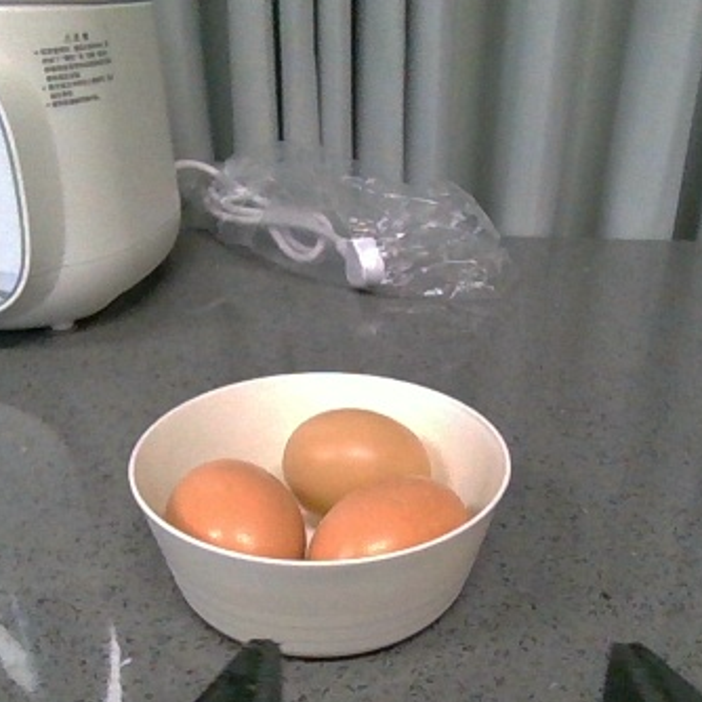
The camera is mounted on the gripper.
**Question:** By how much, and which way, is the round white bowl at x=320, y=581 off to the side of the gripper?
**Answer:** 0.7 inches left

**Question:** In the approach direction, what's the distance between the fingertips and the round white bowl at x=320, y=581?
A: 2.6 inches
B: 3.9 inches
C: 6.0 inches
**Answer:** B

